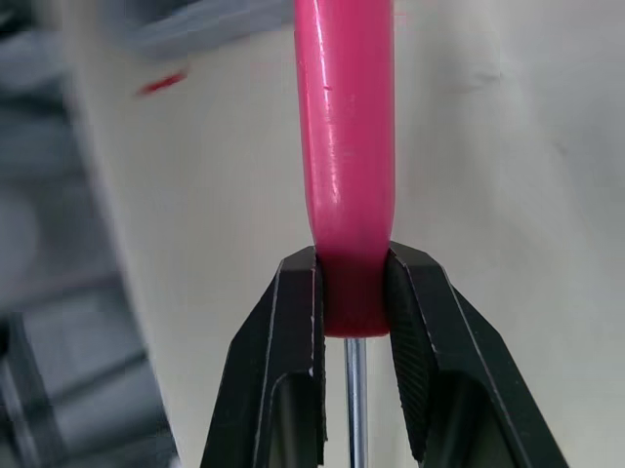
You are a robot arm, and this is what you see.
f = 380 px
Measure the straight-line distance from the point at 363,84 to the point at 283,329.
[a] 5.3 cm
[b] 3.4 cm
[c] 2.2 cm
[a] 5.3 cm

The point at 349,235 further away than the point at 147,78?
[a] Yes
[b] No
[b] No

Need depth of the point at 348,201 from the camera.
[a] 4.5 cm
[b] 15.4 cm
[c] 8.3 cm
[c] 8.3 cm

